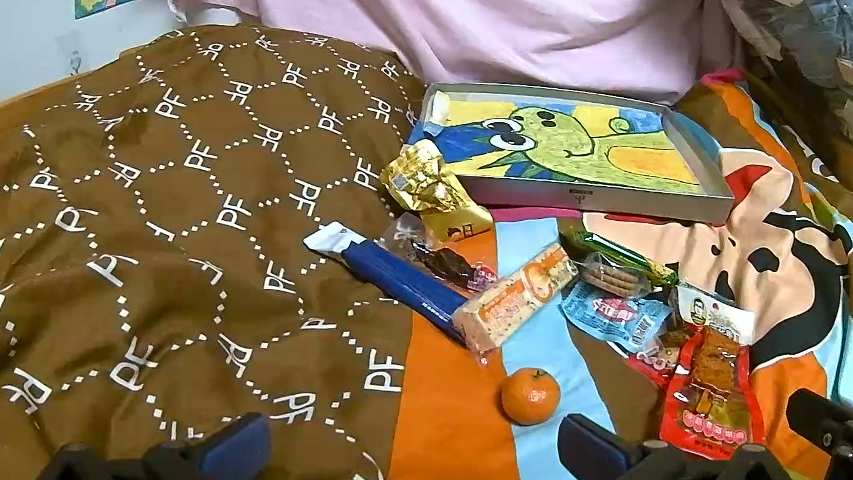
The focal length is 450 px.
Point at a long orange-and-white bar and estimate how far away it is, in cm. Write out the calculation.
Pixel: (516, 303)
Endpoints: (500, 278), (531, 317)
Span in the image = √((531 − 500)² + (317 − 278)²) = 50 px
True span ≈ 3.7 cm
Distance from the camera = focal length × true span ÷ span in the image = 450 × 3.7 ÷ 50 = 33.3 cm
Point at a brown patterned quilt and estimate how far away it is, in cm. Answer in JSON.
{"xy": [136, 250], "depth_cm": 24.2}
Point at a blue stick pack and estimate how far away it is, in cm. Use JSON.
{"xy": [398, 275], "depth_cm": 36.2}
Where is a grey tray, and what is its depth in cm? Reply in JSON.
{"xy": [599, 199], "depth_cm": 41.0}
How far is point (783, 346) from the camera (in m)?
0.270
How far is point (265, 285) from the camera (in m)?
0.337
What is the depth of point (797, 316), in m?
0.284
